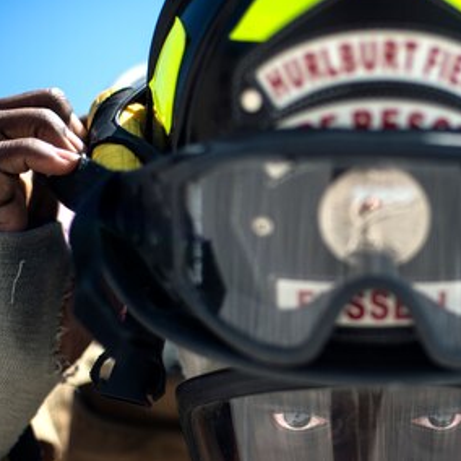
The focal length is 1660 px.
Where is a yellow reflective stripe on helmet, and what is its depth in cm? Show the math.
Location: (168, 73)
Edge pixels: (168, 133), (177, 18)
Apparent size = √((177 - 168)² + (133 - 18)²) = 115 px
Physical size ≈ 5.2 cm
Depth = focal length · physical size / apparent size = 1660 · 5.2 / 115 = 75.1 cm
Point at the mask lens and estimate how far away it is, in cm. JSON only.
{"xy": [377, 250], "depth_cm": 64.8}
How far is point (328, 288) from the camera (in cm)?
65.2
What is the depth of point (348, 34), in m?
0.680
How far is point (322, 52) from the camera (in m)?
0.680
